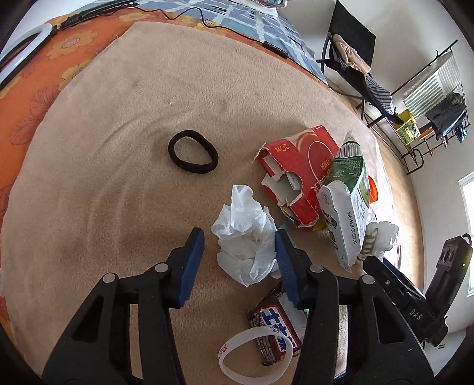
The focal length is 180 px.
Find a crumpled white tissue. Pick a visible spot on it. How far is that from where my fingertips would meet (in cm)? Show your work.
Where the fingertips would meet: pixel (237, 234), depth ≈ 13.1 cm
Crumpled white tissue: pixel (245, 237), depth ≈ 10.6 cm
Forward = object depth - fingertip depth = 10.6 - 13.1 = -2.5 cm
Right of the fingertips ≈ 0.5 cm
Down from the fingertips ≈ -0.5 cm
Total distance = √(forward² + right² + down²) = √((-2.5)² + 0.5² + (-0.5)²) = 2.6 cm
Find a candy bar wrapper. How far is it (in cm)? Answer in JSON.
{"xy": [273, 334], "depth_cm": 9.5}
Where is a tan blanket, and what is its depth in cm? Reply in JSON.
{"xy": [118, 133], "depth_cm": 12.2}
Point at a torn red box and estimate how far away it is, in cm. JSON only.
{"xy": [299, 175], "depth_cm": 15.5}
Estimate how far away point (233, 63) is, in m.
0.221
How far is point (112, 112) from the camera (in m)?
0.124
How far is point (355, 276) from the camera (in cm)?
18.1
